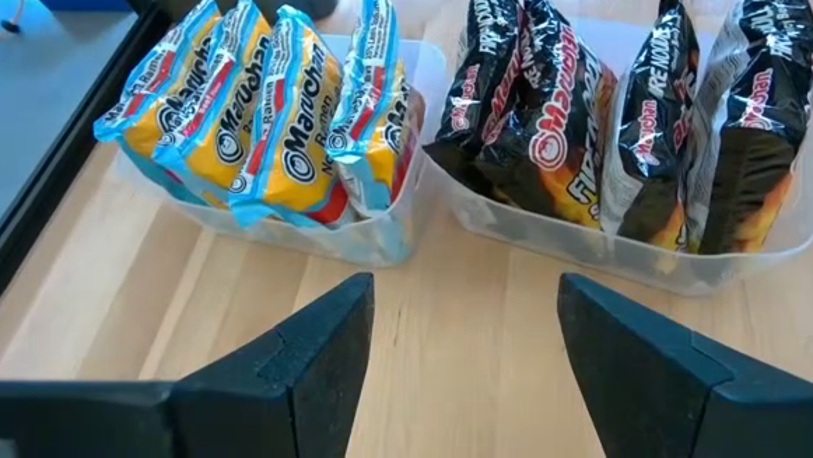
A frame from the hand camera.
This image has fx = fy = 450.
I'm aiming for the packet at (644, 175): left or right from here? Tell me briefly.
Right, I think.

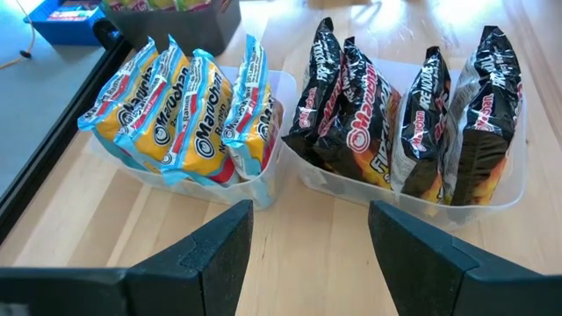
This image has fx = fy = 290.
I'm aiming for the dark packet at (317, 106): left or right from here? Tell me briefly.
Right, I think.

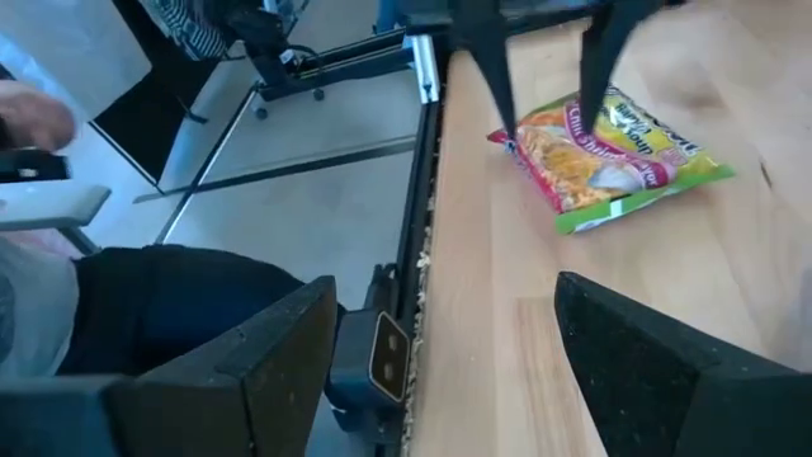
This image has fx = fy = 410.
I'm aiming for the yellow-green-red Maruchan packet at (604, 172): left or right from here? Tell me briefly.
Right, I think.

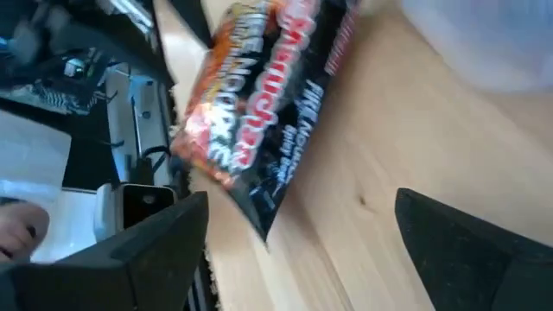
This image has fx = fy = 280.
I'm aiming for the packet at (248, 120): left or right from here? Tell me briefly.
Left, I think.

